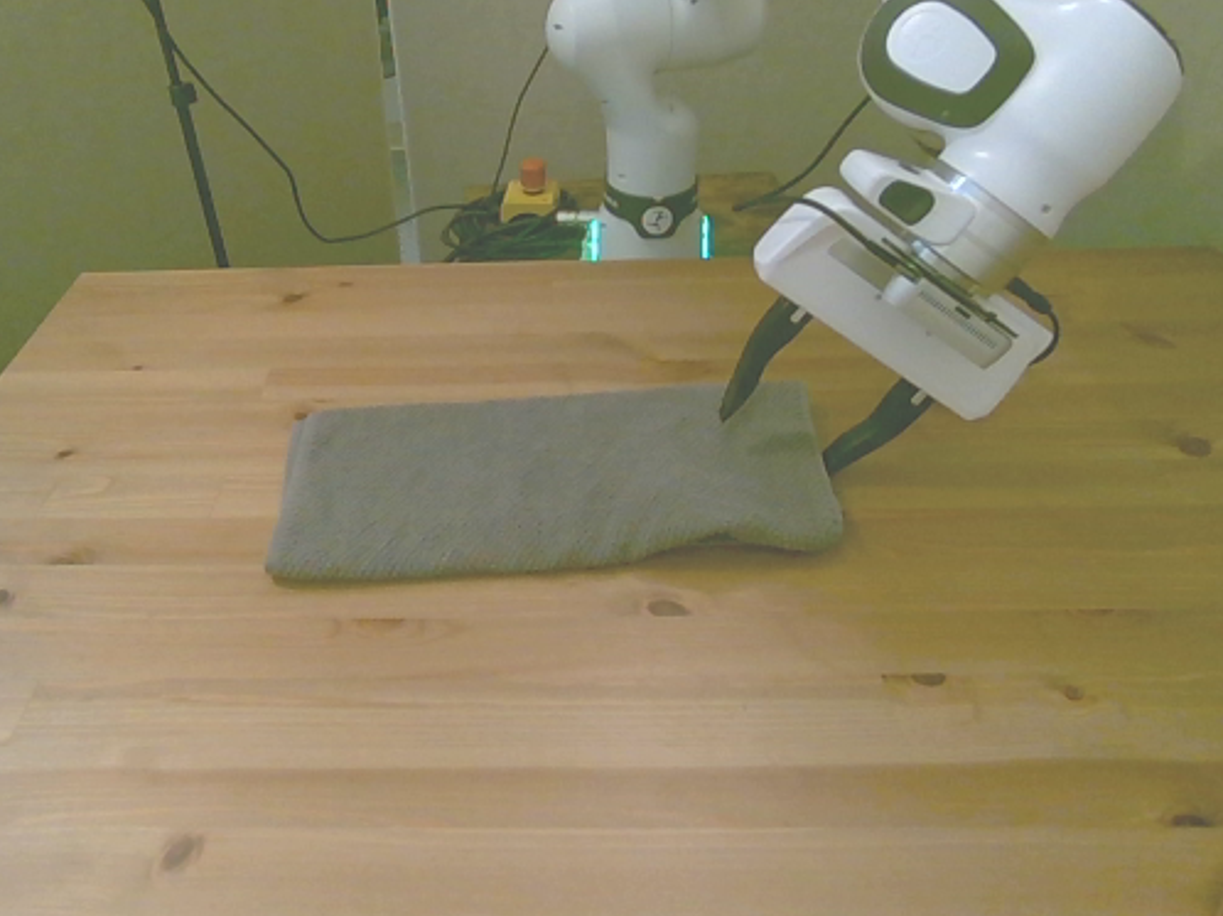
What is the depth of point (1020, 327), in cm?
63.4
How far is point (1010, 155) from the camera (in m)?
0.579
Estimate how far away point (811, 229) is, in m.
0.612
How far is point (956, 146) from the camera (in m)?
0.605
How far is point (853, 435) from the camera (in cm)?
68.4
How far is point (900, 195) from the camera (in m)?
0.591
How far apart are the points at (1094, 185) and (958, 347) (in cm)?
12.7
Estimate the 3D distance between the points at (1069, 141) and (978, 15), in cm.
9.2
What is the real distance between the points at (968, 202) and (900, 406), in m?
0.153
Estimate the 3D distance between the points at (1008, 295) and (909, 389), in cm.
8.7
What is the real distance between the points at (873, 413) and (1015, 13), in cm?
27.1
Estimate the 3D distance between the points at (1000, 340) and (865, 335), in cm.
8.7
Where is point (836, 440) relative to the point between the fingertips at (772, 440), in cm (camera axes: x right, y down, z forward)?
4.7, 0.0, 0.3
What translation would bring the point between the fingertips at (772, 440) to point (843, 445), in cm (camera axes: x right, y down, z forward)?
4.8, 0.3, -0.9
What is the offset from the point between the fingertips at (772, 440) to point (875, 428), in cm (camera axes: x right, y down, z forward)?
6.6, -1.1, -2.1
